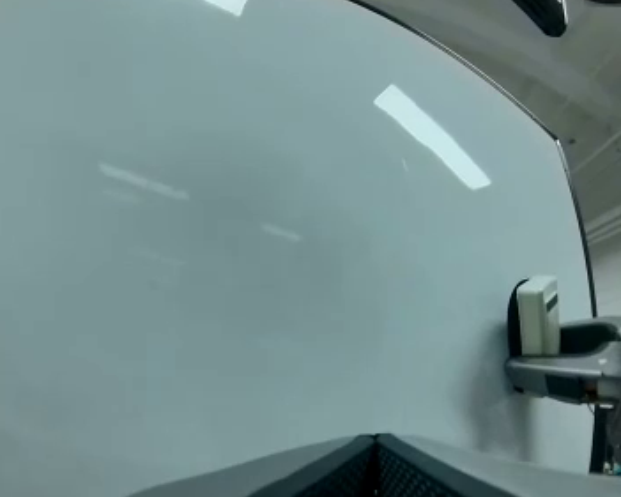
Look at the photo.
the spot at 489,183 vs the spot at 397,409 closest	The spot at 397,409.
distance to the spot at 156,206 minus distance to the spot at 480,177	-4.1 in.
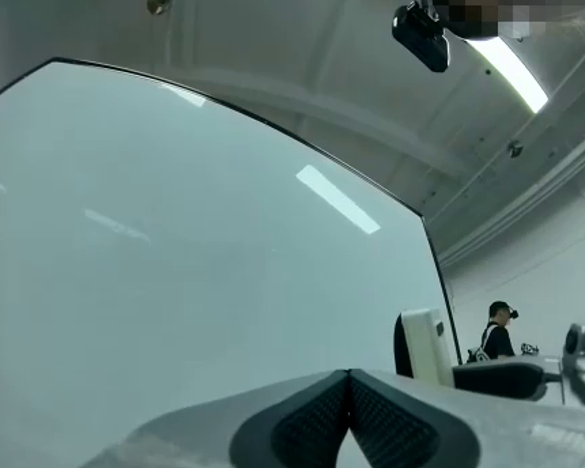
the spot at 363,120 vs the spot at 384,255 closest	The spot at 384,255.
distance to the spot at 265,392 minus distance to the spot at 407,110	-76.2 in.
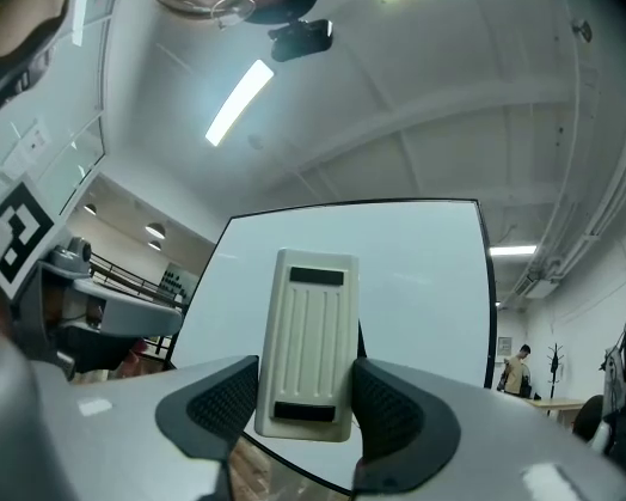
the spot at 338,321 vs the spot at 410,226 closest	The spot at 338,321.
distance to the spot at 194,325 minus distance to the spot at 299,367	28.4 in.
